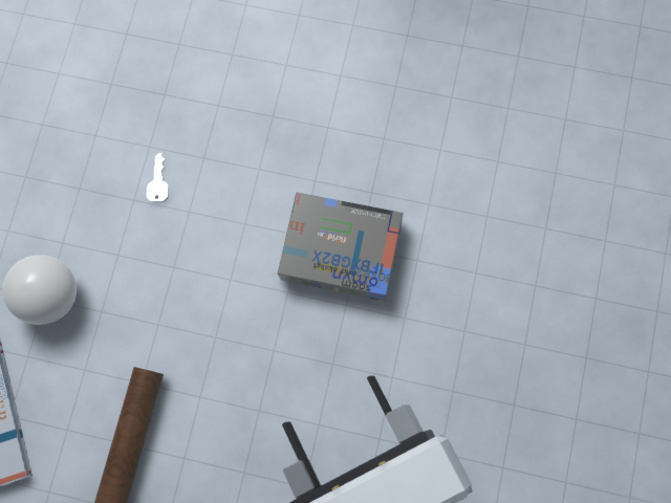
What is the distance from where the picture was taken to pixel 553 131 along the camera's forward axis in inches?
27.68

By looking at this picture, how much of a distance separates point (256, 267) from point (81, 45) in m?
0.27

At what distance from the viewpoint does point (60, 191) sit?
27.96 inches

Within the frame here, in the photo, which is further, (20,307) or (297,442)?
(20,307)

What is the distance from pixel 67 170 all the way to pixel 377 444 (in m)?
0.36

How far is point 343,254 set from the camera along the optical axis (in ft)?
2.16

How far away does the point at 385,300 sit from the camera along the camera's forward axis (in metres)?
0.67

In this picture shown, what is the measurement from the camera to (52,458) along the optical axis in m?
0.66

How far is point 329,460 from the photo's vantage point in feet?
2.14

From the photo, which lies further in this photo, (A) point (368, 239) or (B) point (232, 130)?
(B) point (232, 130)

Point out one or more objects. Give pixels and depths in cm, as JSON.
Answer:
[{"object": "box", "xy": [340, 246], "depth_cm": 65.9}, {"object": "key", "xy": [158, 182], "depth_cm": 70.4}, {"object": "ball", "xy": [39, 289], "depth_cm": 63.5}]

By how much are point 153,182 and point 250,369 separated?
0.18 m

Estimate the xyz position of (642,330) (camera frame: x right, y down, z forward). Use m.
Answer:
(0.250, 0.064, 0.663)

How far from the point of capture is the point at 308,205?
2.190ft

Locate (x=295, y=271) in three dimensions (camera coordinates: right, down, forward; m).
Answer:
(-0.033, 0.016, 0.656)

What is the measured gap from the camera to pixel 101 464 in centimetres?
65.8

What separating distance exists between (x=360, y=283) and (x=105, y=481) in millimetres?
251

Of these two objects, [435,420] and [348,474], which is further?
[435,420]
